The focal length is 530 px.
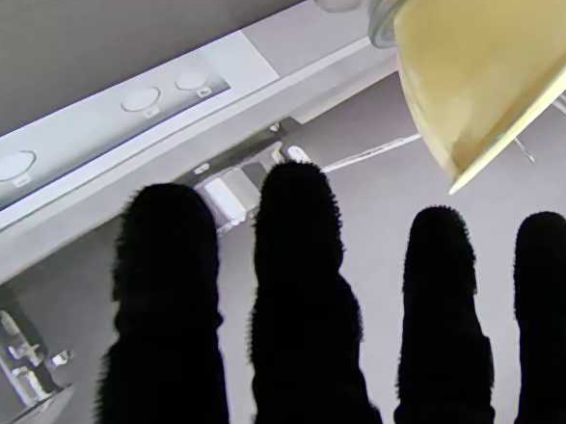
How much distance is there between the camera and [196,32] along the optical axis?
45.8 centimetres

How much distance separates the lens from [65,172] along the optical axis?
450mm

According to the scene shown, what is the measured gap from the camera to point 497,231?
0.45m

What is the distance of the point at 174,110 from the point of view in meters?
0.47

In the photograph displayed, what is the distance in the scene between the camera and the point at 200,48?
1.598 ft

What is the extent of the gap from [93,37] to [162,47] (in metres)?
0.07

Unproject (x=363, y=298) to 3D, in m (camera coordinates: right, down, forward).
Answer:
(0.067, 0.070, 0.425)

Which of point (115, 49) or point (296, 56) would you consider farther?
point (296, 56)

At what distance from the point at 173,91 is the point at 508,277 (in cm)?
33.1

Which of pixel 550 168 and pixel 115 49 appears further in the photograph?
pixel 550 168

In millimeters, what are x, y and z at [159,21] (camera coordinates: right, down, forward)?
(-85, -138, 409)

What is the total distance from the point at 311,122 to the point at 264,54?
7.8 cm

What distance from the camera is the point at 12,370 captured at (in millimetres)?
408

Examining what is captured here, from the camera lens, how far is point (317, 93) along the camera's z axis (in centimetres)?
48.2

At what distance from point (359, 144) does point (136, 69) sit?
7.51 inches

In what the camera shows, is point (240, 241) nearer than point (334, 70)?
Yes

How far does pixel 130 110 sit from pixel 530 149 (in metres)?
0.36

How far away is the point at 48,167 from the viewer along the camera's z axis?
0.45 metres

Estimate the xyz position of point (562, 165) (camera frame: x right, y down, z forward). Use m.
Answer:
(0.279, -0.047, 0.482)

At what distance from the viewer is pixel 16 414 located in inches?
15.74

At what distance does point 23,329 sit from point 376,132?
0.31m
